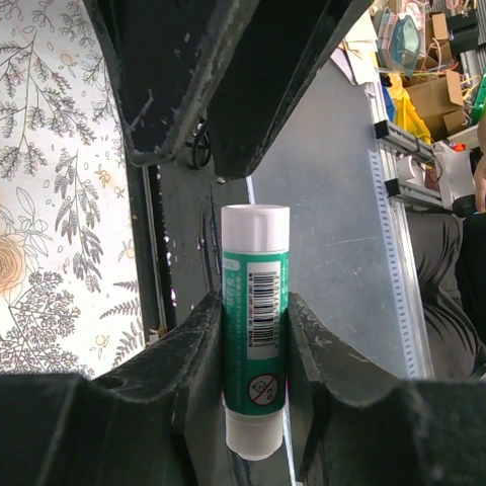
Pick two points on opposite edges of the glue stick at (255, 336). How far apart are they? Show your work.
Actual span ≈ 7.6 cm
Edges: (255, 206), (255, 460)
Apparent span = 460 − 206 = 254 px
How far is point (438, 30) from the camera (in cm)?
325.2
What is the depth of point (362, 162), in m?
0.731
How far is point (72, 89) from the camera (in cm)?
34.0
